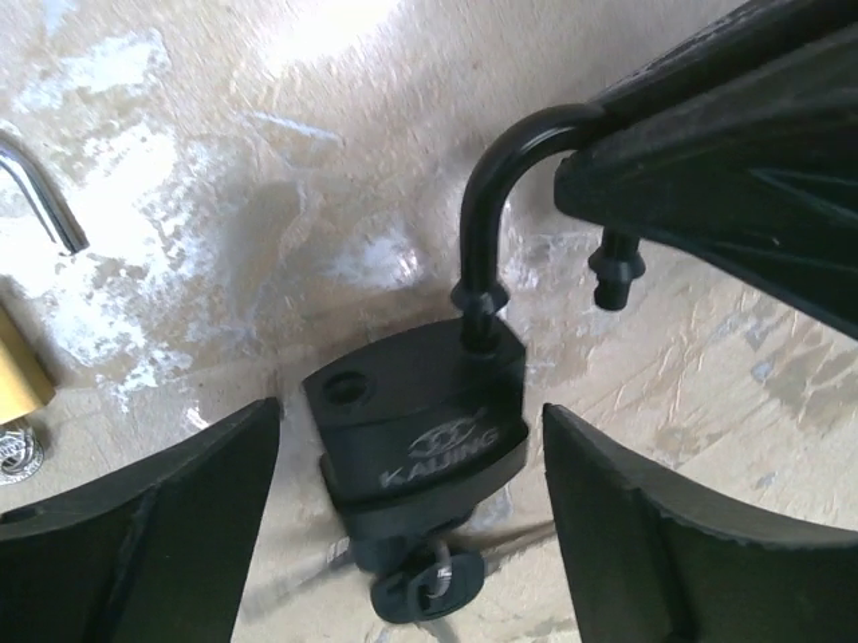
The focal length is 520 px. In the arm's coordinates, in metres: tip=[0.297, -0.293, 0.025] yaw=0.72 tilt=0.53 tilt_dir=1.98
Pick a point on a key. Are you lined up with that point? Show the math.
Key: at (426, 586)
Going straight down, the gripper lands at: (408, 411)
Gap right in the picture ~ 0.006 m
Gap up in the picture ~ -0.068 m
Picture right, in the arm's axes = (cos(yaw), sin(yaw)) = (cos(0.72), sin(0.72)) = (0.752, 0.659)
Picture up, in the arm's axes = (-sin(yaw), cos(yaw)) = (-0.659, 0.752)
Move = gap right * picture right + gap up * picture up = 0.006 * (0.752, 0.659) + (-0.068) * (-0.659, 0.752) = (0.049, -0.047) m
Goal = tip + move = (0.297, -0.293) + (0.049, -0.047) = (0.346, -0.340) m
Length of the move = sqrt(0.049**2 + (-0.047)**2) = 0.068 m
Lined up (within 0.02 m)? 0.068 >= 0.02, so no
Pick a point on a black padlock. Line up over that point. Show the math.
Black padlock: at (402, 432)
Going straight down, the gripper lands at: (408, 411)
Gap right in the picture ~ -0.005 m
Gap up in the picture ~ 0.010 m, after correcting for the viewing angle (in raw pixels, the point is below the landing spot)
Picture right, in the arm's axes = (cos(yaw), sin(yaw)) = (cos(0.72), sin(0.72)) = (0.752, 0.659)
Picture up, in the arm's axes = (-sin(yaw), cos(yaw)) = (-0.659, 0.752)
Move = gap right * picture right + gap up * picture up = -0.005 * (0.752, 0.659) + 0.010 * (-0.659, 0.752) = (-0.010, 0.004) m
Goal = tip + move = (0.297, -0.293) + (-0.010, 0.004) = (0.287, -0.289) m
Length of the move = sqrt((-0.010)**2 + 0.004**2) = 0.011 m
Lined up already (within 0.02 m)? 0.011 < 0.02, so yes
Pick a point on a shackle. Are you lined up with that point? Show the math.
Shackle: at (498, 168)
Going straight down, the gripper lands at: (408, 411)
Gap right in the picture ~ 0.014 m
Gap up in the picture ~ 0.068 m
Picture right, in the arm's axes = (cos(yaw), sin(yaw)) = (cos(0.72), sin(0.72)) = (0.752, 0.659)
Picture up, in the arm's axes = (-sin(yaw), cos(yaw)) = (-0.659, 0.752)
Move = gap right * picture right + gap up * picture up = 0.014 * (0.752, 0.659) + 0.068 * (-0.659, 0.752) = (-0.034, 0.060) m
Goal = tip + move = (0.297, -0.293) + (-0.034, 0.060) = (0.263, -0.233) m
Length of the move = sqrt((-0.034)**2 + 0.060**2) = 0.069 m
Lined up (within 0.02 m)? 0.069 >= 0.02, so no
